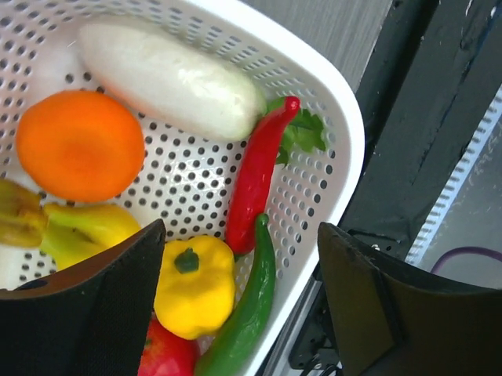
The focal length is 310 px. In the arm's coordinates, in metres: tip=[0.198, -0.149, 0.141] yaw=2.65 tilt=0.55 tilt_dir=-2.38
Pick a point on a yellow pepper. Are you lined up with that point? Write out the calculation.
Yellow pepper: at (196, 287)
Going straight down, the gripper lands at: (218, 160)
Gap right in the image ≈ -0.025 m
Gap up in the image ≈ -0.083 m
Image right, in the arm's axes = (cos(yaw), sin(yaw)) = (cos(2.65), sin(2.65)) = (-0.882, 0.472)
Image up, in the arm's axes = (-sin(yaw), cos(yaw)) = (-0.472, -0.882)
Move = gap right * image right + gap up * image up = -0.025 * (-0.882, 0.472) + (-0.083) * (-0.472, -0.882) = (0.061, 0.061) m
Goal = tip + move = (0.198, -0.149) + (0.061, 0.061) = (0.259, -0.088) m
Length of the move = sqrt(0.061^2 + 0.061^2) = 0.086 m
Lined up (within 0.02 m)? 0.086 >= 0.02, so no
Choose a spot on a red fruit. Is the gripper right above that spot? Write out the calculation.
Red fruit: at (169, 356)
Going straight down, the gripper lands at: (218, 160)
Gap right in the image ≈ -0.052 m
Gap up in the image ≈ -0.157 m
Image right, in the arm's axes = (cos(yaw), sin(yaw)) = (cos(2.65), sin(2.65)) = (-0.882, 0.472)
Image up, in the arm's axes = (-sin(yaw), cos(yaw)) = (-0.472, -0.882)
Move = gap right * image right + gap up * image up = -0.052 * (-0.882, 0.472) + (-0.157) * (-0.472, -0.882) = (0.120, 0.114) m
Goal = tip + move = (0.198, -0.149) + (0.120, 0.114) = (0.318, -0.035) m
Length of the move = sqrt(0.120^2 + 0.114^2) = 0.166 m
Lined up (within 0.02 m)? 0.166 >= 0.02, so no
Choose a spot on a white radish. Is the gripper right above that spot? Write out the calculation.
White radish: at (183, 86)
Going straight down, the gripper lands at: (218, 160)
Gap right in the image ≈ -0.024 m
Gap up in the image ≈ 0.062 m
Image right, in the arm's axes = (cos(yaw), sin(yaw)) = (cos(2.65), sin(2.65)) = (-0.882, 0.472)
Image up, in the arm's axes = (-sin(yaw), cos(yaw)) = (-0.472, -0.882)
Move = gap right * image right + gap up * image up = -0.024 * (-0.882, 0.472) + 0.062 * (-0.472, -0.882) = (-0.008, -0.066) m
Goal = tip + move = (0.198, -0.149) + (-0.008, -0.066) = (0.190, -0.215) m
Length of the move = sqrt((-0.008)^2 + (-0.066)^2) = 0.066 m
Lined up (within 0.02 m)? 0.066 >= 0.02, so no
